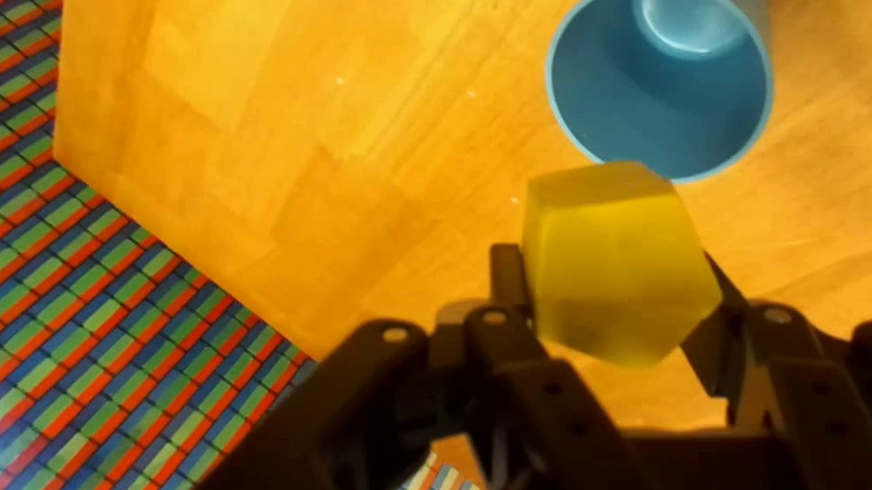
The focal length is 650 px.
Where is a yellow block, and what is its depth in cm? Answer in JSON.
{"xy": [625, 291], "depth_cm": 13.9}
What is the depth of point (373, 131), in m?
0.411
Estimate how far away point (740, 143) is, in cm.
23.0
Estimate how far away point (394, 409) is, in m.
0.109
